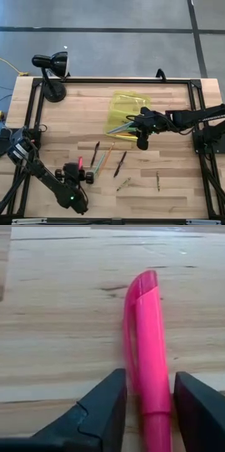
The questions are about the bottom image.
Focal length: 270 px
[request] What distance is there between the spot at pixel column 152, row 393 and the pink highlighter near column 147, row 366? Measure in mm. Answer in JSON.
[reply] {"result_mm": 10}
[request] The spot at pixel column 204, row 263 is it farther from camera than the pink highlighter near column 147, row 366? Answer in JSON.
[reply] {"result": true}
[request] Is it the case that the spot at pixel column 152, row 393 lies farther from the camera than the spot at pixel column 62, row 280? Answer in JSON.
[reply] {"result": false}
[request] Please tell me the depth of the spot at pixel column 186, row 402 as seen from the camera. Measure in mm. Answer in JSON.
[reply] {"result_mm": 87}
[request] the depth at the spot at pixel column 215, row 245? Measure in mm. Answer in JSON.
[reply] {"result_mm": 125}
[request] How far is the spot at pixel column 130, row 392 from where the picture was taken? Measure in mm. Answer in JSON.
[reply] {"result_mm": 100}
